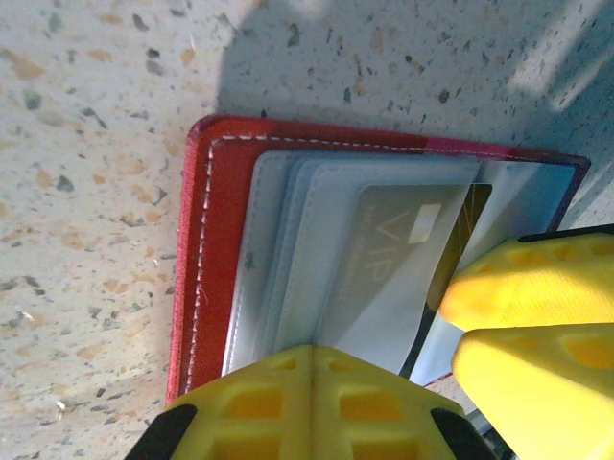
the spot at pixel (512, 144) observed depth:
12.1 centimeters.
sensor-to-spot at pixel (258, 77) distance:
6.5 centimeters.
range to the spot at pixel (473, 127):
10.5 centimeters.
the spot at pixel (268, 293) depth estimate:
8.2 centimeters.
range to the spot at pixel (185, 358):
7.9 centimeters.
